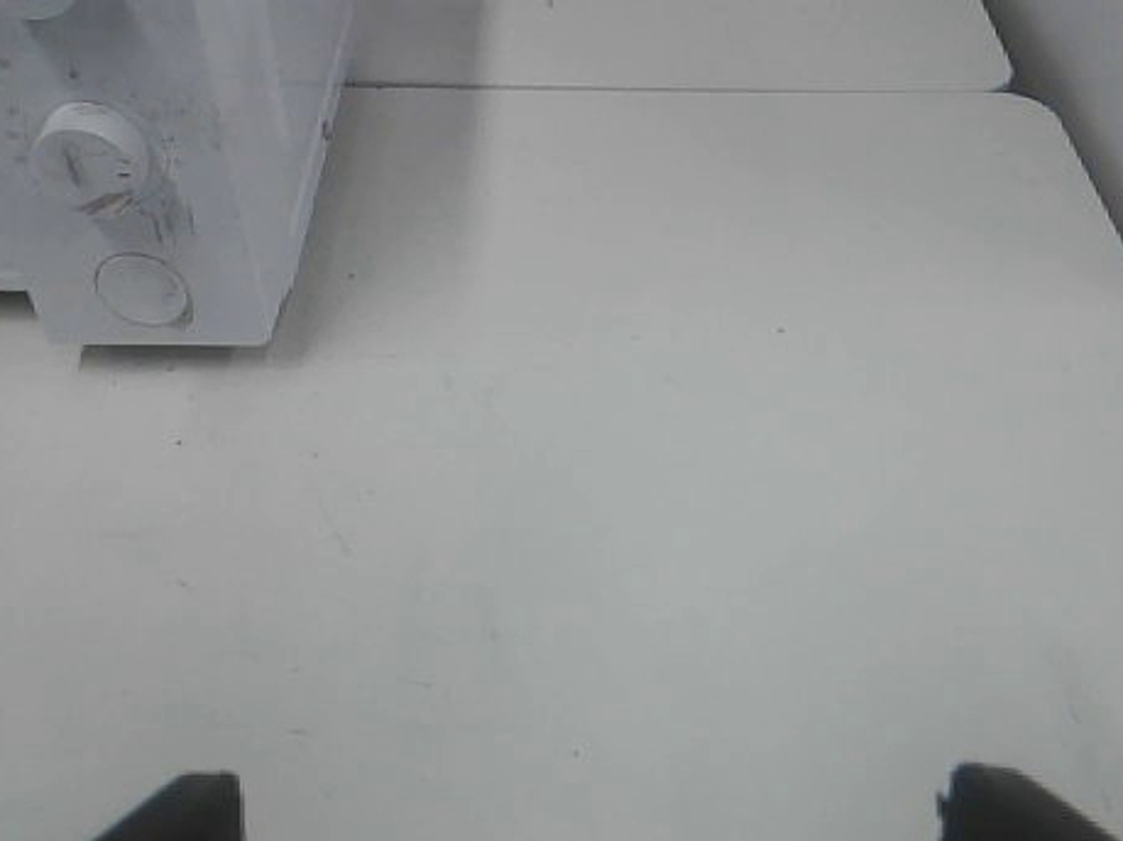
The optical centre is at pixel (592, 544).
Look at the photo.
Prompt: Estimate the offset from the camera to the round button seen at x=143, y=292 in inches, expressed along x right, y up, z forward.
Response: (-7.1, 3.9, 19.4)

Prompt: Assuming the axes x right, y up, z forward, what is the location of the round white knob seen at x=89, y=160 in inches relative to the camera?
Response: (-6.9, 5.2, 16.9)

